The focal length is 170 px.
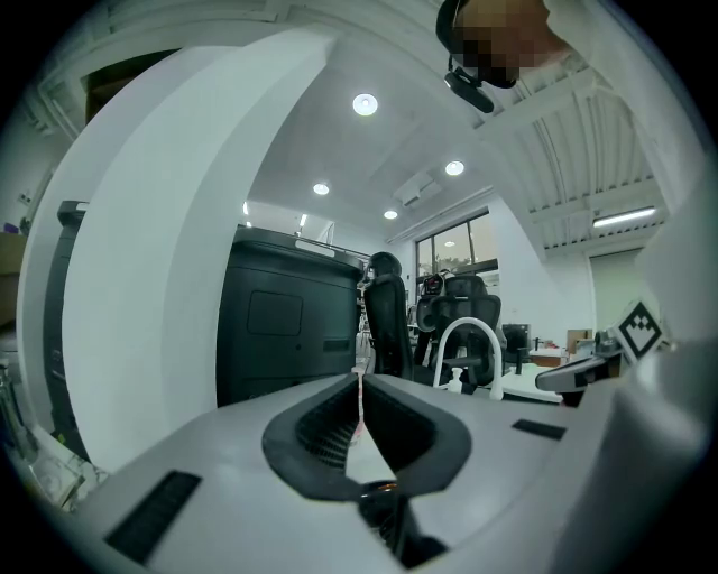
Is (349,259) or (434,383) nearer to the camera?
(434,383)

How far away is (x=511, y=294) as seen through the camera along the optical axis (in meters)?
3.633

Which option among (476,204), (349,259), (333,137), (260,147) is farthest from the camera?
(476,204)

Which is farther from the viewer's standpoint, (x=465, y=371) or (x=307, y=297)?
(x=465, y=371)

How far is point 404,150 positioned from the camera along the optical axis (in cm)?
388.3

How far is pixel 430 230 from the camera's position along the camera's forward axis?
253.21 inches

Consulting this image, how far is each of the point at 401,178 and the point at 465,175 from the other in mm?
2038

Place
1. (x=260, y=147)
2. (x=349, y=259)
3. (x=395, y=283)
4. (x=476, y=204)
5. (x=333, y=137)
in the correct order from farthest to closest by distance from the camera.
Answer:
1. (x=476, y=204)
2. (x=333, y=137)
3. (x=395, y=283)
4. (x=349, y=259)
5. (x=260, y=147)

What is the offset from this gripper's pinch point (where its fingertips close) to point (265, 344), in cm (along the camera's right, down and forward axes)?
(-28.5, 11.3, 34.1)

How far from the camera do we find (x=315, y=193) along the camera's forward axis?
553.0cm

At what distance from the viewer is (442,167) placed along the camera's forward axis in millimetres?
4141

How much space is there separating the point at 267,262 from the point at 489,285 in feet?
19.977

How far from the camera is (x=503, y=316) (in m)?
3.723

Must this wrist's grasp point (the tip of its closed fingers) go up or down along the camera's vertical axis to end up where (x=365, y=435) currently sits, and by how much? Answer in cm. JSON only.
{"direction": "down", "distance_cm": 34.4}

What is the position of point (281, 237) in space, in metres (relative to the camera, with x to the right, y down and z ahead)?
(-0.237, -0.158, 0.477)

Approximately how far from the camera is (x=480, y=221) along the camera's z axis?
4.954m

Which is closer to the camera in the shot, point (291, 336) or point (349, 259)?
point (291, 336)

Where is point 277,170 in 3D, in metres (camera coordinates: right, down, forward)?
(-2.647, -3.855, 4.549)

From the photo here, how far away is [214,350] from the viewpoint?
33.9 cm

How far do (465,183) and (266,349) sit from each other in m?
6.522

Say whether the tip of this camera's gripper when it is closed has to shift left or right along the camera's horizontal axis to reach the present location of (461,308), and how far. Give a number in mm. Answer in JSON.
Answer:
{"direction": "right", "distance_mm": 755}

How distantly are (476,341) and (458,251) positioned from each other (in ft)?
18.730

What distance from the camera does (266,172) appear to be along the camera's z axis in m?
4.550

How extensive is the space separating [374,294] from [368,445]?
0.705 m

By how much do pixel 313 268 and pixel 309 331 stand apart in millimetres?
214

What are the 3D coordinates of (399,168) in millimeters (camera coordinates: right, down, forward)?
(1259, -3687, 4466)

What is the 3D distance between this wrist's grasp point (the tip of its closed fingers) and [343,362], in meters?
0.553
